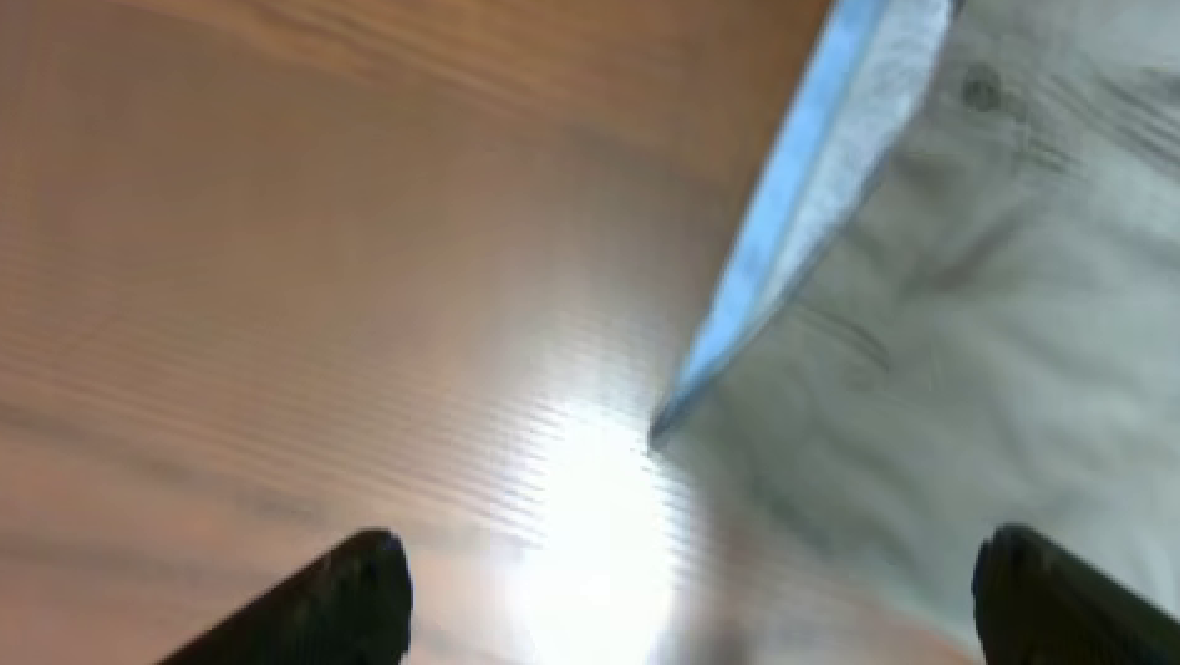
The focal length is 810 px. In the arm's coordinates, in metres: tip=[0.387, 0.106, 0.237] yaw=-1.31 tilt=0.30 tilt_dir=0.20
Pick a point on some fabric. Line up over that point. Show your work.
Fabric: at (1123, 342)
Going straight down, the gripper lands at: (682, 274)
Offset right in the image ~ 0.189 m
Offset up in the image ~ -0.027 m
Image right, in the arm's axes = (cos(yaw), sin(yaw)) = (cos(-1.31), sin(-1.31)) = (0.258, -0.966)
Image up, in the arm's axes = (-sin(yaw), cos(yaw)) = (0.966, 0.258)
Move = offset right * image right + offset up * image up = 0.189 * (0.258, -0.966) + (-0.027) * (0.966, 0.258) = (0.023, -0.190) m
Target = tip + move = (0.387, 0.106) + (0.023, -0.190) = (0.410, -0.084) m
Length of the move = sqrt(0.023**2 + (-0.190)**2) = 0.191 m
Lined up to begin with (within 0.02 m)? 0.191 >= 0.02, so no
